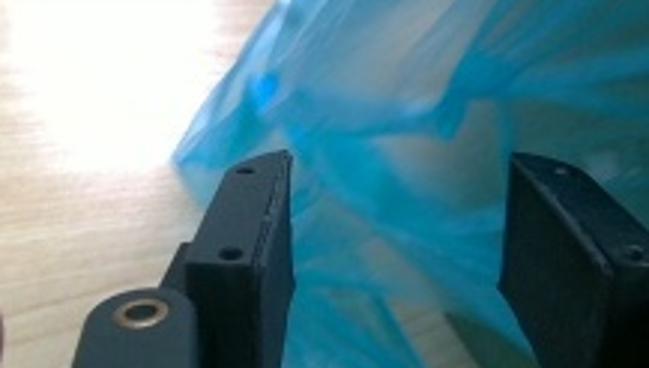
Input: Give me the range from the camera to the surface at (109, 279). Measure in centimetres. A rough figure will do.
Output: 17
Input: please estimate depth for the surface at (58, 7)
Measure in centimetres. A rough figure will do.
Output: 24
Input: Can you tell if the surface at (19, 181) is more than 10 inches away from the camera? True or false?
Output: false
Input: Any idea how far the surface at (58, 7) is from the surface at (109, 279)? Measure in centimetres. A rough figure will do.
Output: 13
